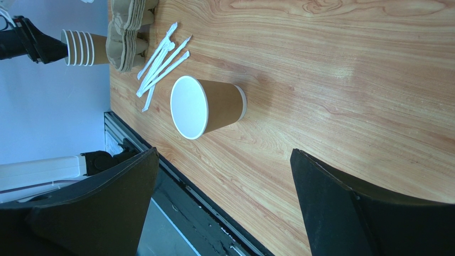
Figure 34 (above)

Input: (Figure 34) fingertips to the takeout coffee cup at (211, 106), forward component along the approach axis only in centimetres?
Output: 13 cm
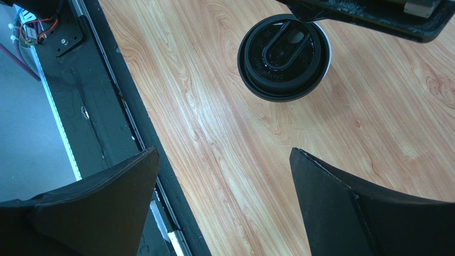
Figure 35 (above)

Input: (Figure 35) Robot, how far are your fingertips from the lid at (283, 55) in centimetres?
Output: 12 cm
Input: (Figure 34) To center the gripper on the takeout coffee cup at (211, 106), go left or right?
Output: left
